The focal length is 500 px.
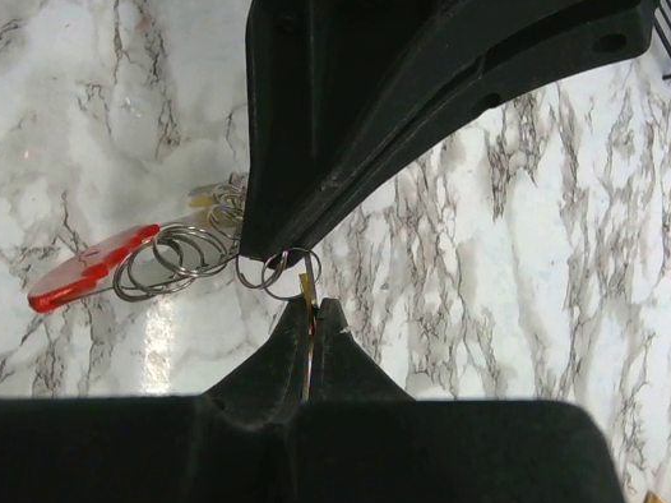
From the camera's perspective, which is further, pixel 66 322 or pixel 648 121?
pixel 648 121

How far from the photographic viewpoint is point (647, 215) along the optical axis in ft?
1.690

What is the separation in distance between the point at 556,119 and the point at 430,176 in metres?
0.153

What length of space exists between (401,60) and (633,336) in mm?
511

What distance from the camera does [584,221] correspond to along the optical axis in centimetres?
47.0

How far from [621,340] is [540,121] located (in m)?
0.243

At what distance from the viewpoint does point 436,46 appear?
0.115 m

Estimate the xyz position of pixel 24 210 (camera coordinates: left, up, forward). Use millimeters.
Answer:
(165, 22, 265)

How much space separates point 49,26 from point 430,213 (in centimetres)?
27.3

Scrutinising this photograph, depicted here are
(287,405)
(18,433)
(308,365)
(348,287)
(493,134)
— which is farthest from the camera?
(493,134)

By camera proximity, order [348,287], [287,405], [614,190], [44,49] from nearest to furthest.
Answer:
[287,405] → [44,49] → [348,287] → [614,190]

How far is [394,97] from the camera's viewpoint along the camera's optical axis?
0.124 meters

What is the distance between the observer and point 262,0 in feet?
0.480

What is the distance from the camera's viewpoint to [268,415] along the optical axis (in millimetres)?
70

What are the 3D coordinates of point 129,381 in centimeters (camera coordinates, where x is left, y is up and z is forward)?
(12.1, -7.6, 29.4)

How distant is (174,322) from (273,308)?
0.064m

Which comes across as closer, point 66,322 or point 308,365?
point 308,365

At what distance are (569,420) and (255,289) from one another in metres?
0.299

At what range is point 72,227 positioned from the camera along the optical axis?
0.904 feet

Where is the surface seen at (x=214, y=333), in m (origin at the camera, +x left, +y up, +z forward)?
(0.076, -0.052, 0.315)

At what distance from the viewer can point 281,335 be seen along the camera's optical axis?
113 mm

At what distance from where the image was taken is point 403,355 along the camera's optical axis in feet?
1.254

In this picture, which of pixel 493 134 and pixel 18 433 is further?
pixel 493 134
